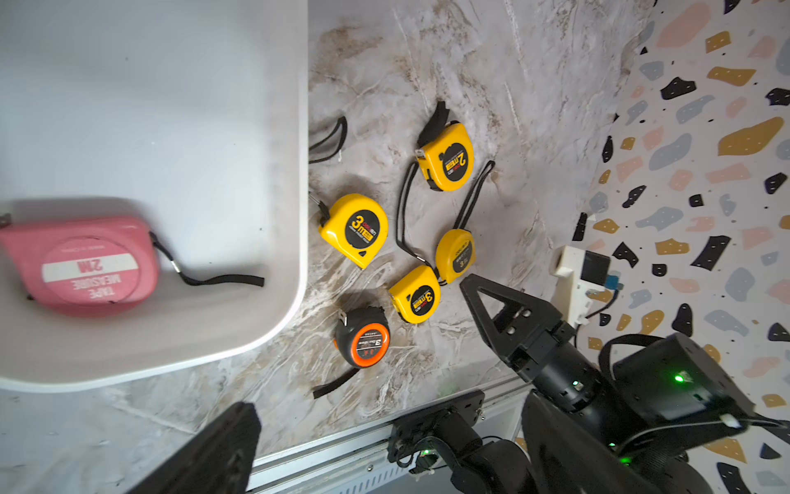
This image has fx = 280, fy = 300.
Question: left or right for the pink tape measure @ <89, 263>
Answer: left

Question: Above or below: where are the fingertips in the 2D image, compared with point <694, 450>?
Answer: above

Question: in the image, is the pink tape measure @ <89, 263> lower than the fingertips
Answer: no

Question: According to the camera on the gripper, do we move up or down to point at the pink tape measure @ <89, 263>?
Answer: up

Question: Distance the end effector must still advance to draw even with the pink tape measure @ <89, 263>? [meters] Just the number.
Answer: 0.083

